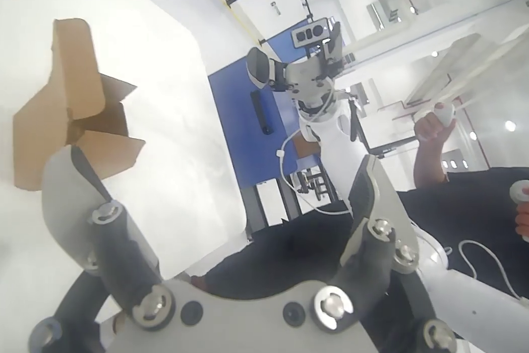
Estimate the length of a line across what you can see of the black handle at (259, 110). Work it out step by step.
Physical size ≈ 14.1 cm
Edges: (253, 91), (268, 134)
Size in pixels = √((268 − 253)² + (134 − 91)²) = 46 px
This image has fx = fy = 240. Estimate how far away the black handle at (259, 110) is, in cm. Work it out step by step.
Depth = focal length × physical size / size in pixels = 240 × 14.1 / 46 = 73.6 cm
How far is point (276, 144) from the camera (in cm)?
73.5
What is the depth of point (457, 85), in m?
5.452
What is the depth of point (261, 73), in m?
0.357
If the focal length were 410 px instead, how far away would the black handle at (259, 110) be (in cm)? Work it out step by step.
Depth = focal length × physical size / size in pixels = 410 × 14.1 / 46 = 125.7 cm
